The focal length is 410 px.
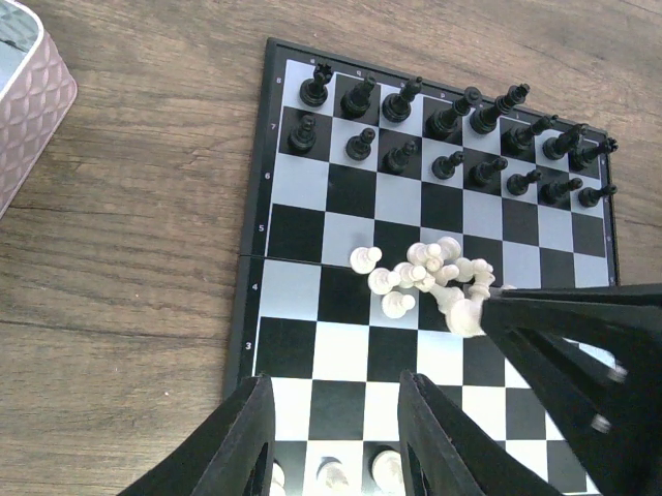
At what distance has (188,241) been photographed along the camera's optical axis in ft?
0.76

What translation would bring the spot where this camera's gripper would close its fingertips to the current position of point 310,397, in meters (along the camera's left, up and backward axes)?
(0.014, -0.045, -0.125)

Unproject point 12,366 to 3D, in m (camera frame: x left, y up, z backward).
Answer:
(0.158, -0.056, -0.196)

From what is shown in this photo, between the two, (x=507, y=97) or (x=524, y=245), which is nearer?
(x=507, y=97)

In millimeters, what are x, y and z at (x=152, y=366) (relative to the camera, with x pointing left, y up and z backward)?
(97, -61, -215)

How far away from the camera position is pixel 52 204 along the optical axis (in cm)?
21.5

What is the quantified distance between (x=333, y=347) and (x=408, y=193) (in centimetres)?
10.8

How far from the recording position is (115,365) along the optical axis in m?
0.21

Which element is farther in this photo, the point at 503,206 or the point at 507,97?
the point at 503,206

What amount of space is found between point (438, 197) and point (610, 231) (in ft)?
0.50

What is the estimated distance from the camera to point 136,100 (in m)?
0.24

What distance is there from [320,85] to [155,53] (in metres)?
0.10

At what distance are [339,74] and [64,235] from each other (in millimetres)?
189

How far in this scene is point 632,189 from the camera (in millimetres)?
350

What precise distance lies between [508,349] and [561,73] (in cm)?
29.6

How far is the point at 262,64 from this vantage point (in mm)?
267

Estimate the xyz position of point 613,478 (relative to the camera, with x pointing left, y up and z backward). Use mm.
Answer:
(-87, -71, -126)

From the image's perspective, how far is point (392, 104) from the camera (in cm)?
26.0

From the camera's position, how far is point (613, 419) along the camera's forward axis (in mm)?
123

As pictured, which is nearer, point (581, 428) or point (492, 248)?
point (581, 428)

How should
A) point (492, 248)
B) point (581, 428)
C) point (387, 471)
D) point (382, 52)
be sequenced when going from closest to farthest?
point (581, 428), point (387, 471), point (492, 248), point (382, 52)

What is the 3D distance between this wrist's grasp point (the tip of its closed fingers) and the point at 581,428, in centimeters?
9.7

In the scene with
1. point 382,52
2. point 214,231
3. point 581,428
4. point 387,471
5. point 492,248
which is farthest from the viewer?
point 382,52

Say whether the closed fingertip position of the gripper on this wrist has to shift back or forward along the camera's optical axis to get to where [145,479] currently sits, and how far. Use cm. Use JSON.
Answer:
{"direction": "back", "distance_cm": 4.1}

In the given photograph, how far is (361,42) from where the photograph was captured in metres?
0.29

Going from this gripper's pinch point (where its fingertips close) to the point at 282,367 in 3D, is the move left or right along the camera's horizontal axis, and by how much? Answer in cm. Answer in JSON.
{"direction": "left", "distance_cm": 2.9}

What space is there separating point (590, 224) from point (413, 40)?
0.20 meters
